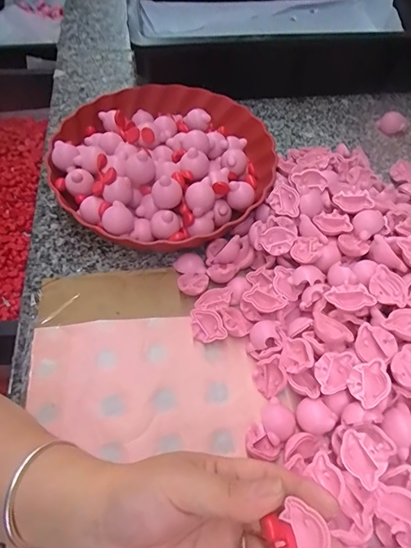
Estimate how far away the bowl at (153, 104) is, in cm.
44.9
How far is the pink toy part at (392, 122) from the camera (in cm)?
54.3
